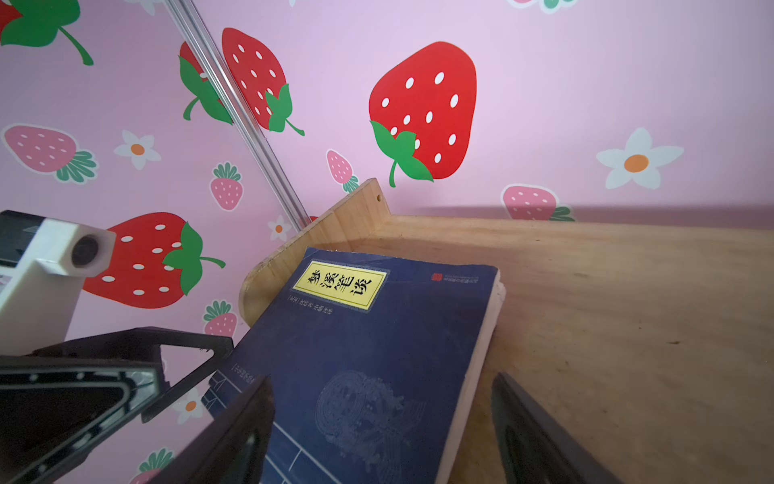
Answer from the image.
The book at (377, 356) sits 7 centimetres from the gripper's fingertips.
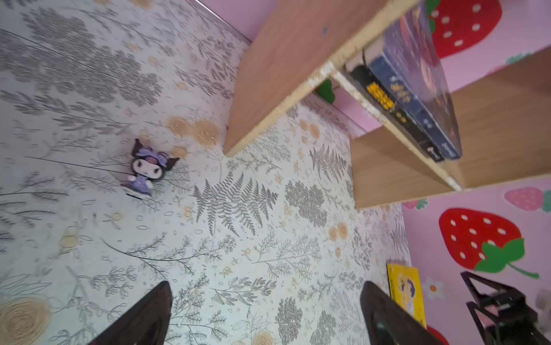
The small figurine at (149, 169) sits 20 centimetres from the gripper's fingertips.
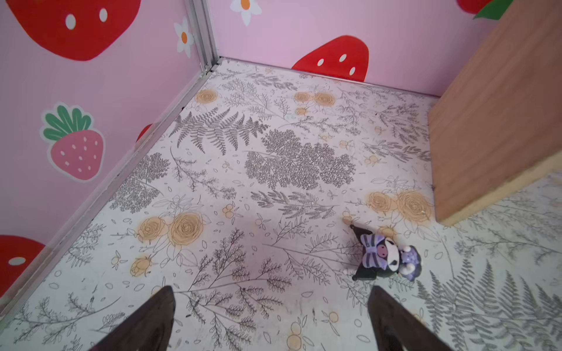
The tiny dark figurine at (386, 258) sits 14 centimetres from the gripper's fingertips.
